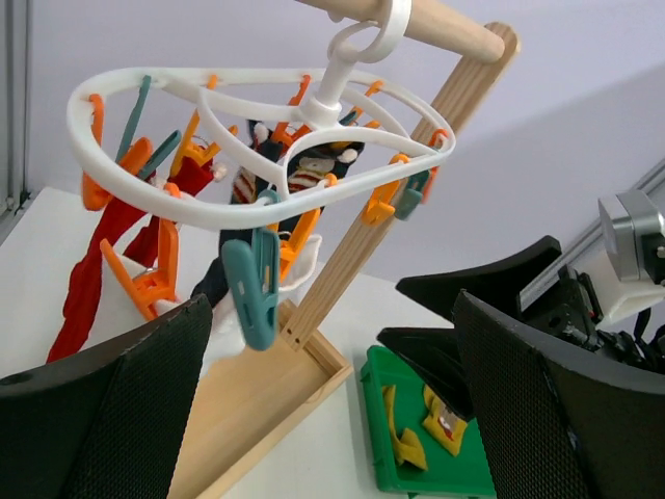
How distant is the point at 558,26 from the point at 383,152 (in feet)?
1.130

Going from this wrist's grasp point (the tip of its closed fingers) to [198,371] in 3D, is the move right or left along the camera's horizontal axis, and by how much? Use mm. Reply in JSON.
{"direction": "left", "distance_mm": 44}

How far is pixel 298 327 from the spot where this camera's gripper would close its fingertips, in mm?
585

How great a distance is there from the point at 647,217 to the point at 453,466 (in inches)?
24.90

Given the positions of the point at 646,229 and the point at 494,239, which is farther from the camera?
the point at 494,239

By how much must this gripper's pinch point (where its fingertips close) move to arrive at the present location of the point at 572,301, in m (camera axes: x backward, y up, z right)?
(-0.096, -0.012, 0.146)

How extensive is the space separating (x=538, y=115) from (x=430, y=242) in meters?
0.345

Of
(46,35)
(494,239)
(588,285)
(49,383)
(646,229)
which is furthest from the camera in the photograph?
(494,239)

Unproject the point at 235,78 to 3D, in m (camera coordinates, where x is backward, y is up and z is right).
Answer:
(-0.288, 0.122, -0.068)

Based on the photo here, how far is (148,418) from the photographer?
0.104m

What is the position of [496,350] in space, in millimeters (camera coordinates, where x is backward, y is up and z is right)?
(-112, -27, 44)

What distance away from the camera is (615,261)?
0.235 metres

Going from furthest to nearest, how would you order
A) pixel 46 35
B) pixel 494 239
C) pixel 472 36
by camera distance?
1. pixel 494 239
2. pixel 46 35
3. pixel 472 36

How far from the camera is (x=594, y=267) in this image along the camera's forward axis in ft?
0.858

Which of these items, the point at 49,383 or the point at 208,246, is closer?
the point at 49,383

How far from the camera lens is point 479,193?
0.883 m

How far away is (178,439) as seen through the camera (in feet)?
0.404

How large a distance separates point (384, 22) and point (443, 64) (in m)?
0.528

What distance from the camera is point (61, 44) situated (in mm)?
595

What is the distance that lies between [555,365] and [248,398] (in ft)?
1.978

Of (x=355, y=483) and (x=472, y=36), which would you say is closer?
(x=472, y=36)

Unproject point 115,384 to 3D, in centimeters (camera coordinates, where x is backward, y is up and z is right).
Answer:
(-8.9, -2.9, -4.7)

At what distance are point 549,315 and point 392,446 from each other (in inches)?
19.13

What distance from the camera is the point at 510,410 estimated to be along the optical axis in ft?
0.339

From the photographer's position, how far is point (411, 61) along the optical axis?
0.675m

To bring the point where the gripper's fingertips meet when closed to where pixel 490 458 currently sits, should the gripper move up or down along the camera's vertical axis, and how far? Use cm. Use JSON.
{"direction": "down", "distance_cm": 4.2}

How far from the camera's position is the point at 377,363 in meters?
0.776
